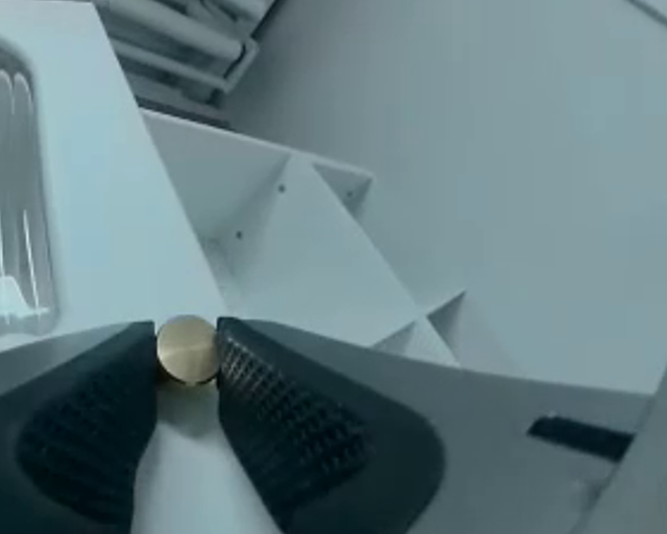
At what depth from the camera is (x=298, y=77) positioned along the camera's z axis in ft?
3.986

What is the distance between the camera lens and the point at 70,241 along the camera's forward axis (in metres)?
0.114

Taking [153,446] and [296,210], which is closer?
[153,446]

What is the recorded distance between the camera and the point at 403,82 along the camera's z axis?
40.71 inches

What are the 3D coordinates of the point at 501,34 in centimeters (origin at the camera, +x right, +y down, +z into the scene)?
(51.0, -57.6, 88.8)

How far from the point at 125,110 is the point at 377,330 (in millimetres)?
476

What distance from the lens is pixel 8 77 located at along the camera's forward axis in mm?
124

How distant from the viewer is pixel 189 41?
928 millimetres

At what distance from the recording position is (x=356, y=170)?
2.832 ft

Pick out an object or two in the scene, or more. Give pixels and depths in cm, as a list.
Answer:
- small brass knob (182,349): 11.5 cm
- cabinet door (113,170): 12.9 cm

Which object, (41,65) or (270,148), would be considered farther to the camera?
(270,148)

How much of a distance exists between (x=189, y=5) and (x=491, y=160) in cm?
113.1

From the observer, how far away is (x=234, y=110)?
1.377 meters

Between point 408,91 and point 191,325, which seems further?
point 408,91

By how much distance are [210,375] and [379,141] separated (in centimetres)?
107.0

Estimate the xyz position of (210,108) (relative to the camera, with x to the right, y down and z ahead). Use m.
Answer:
(-0.491, -0.659, 1.358)

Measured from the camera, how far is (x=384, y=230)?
908 mm

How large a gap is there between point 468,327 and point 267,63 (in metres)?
1.147
